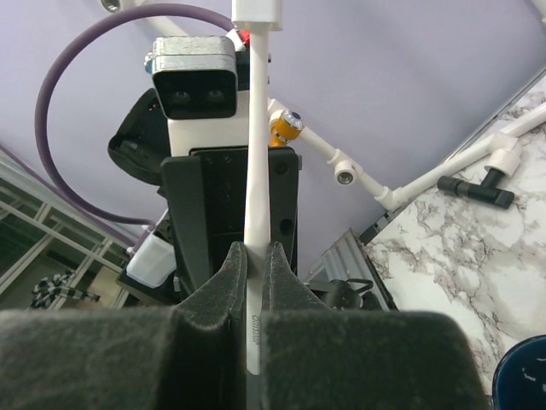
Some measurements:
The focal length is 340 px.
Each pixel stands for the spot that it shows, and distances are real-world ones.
**Question:** What's the length of the vector from the spot at pixel column 308, row 254 to the spot at pixel column 16, row 138? Tell me briefly.
**Answer:** Estimated: 24.3 inches.

**Question:** hey which is further back, the spot at pixel column 262, row 105 or the spot at pixel column 373, row 166
Tell me briefly.
**Answer:** The spot at pixel column 373, row 166, I'd say.

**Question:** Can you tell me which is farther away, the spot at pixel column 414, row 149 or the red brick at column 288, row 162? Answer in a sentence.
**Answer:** This image doesn't seem to have a red brick in it.

**Question:** Is it the spot at pixel column 217, row 132 or the handle at column 255, row 171 that's farther from the camera? Answer in a sentence.
**Answer:** The spot at pixel column 217, row 132 is the farther one.

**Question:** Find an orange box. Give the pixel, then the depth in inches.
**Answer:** There isn't an orange box in this view.

